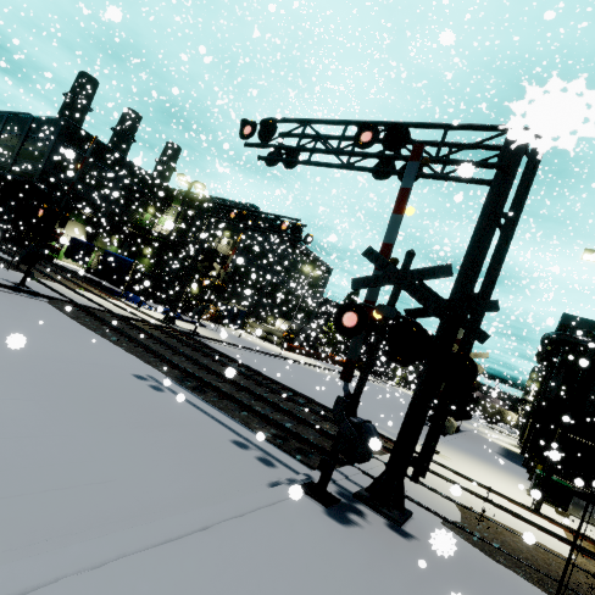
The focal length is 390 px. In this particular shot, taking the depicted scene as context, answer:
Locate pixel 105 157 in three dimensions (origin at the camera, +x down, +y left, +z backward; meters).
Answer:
(-17.13, 23.65, -46.68)

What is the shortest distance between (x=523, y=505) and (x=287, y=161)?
46.8 feet

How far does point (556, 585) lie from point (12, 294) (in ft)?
64.4

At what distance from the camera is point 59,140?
137 ft

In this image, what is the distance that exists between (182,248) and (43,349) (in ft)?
128

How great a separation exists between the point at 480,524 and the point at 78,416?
32.0ft

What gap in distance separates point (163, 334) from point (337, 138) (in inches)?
558

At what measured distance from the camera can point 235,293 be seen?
1939 inches

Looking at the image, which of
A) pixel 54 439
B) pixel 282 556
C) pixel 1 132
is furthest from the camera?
pixel 1 132

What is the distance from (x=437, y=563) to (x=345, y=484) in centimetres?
244

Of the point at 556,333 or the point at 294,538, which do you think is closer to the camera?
the point at 294,538

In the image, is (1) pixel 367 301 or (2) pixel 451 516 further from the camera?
(2) pixel 451 516

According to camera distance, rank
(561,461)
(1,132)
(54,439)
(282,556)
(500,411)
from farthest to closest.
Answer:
(500,411) > (1,132) > (561,461) > (54,439) > (282,556)

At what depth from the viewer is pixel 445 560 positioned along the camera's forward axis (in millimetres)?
7113

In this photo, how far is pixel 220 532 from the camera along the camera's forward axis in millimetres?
5052

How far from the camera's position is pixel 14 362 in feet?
28.1

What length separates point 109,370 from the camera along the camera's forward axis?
11.0 meters

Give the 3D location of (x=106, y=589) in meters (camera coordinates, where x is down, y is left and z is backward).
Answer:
(2.63, 1.72, -3.45)

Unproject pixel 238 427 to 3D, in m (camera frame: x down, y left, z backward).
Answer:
(3.56, 1.65, -10.66)

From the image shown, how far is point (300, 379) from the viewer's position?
26.7 metres

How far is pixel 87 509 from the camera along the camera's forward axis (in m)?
4.81

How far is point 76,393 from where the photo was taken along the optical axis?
8.31 metres

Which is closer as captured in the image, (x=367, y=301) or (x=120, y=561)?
(x=120, y=561)
